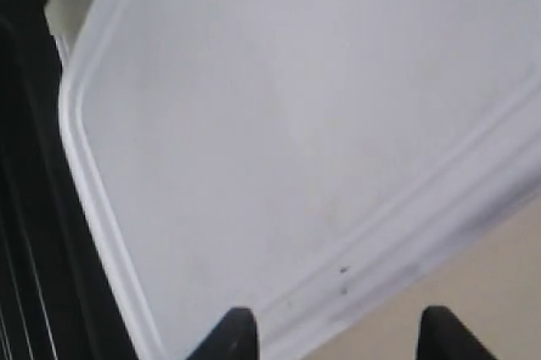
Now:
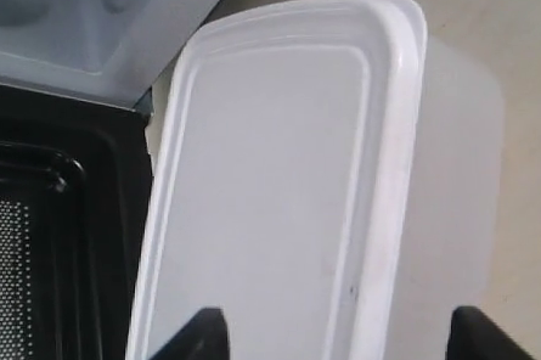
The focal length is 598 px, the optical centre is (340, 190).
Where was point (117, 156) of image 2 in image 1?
[17, 41]
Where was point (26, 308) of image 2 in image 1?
out of view
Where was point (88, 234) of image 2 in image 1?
out of view
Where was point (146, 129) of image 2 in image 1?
[45, 8]
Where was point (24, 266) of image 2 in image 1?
out of view
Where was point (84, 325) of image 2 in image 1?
[7, 224]
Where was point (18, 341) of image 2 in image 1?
out of view
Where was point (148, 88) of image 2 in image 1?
out of view
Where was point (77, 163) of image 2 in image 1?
out of view
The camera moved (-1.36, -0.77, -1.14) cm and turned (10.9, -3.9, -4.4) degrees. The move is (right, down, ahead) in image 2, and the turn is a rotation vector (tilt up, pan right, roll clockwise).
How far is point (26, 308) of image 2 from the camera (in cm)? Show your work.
Same point in image 1: out of view, so can't triangulate
Depth by eye ≈ 29.5 cm
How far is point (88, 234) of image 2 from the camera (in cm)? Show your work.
Same point in image 1: out of view, so can't triangulate
Depth by eye ≈ 32.3 cm
